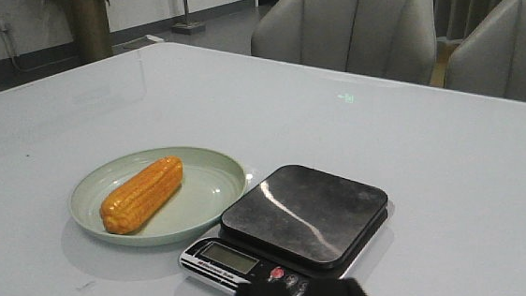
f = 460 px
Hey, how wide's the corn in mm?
43 millimeters or so.
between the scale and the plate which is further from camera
The more distant is the plate.
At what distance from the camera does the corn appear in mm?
I'd say 483 millimeters.
